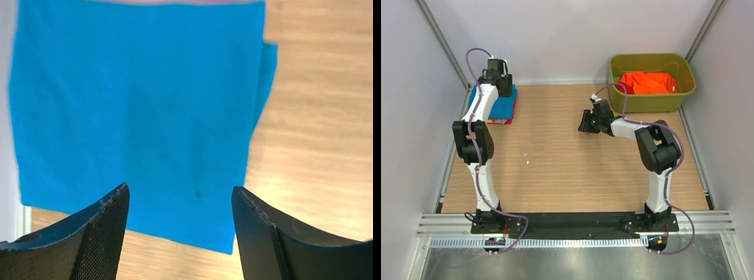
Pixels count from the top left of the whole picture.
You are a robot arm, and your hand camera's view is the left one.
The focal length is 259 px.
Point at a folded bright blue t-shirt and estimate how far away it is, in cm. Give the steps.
Location: (142, 105)
Endpoints: (8, 98), (254, 128)
Size in the image = √((254 − 8)² + (128 − 98)²) = 248 px
Physical size ≈ 23.1 cm
Distance = focal length × physical size ÷ size in the image = 259 × 23.1 ÷ 248 = 24.1 cm
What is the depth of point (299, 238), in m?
0.074
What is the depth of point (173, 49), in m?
0.221
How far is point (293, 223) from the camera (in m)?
0.090
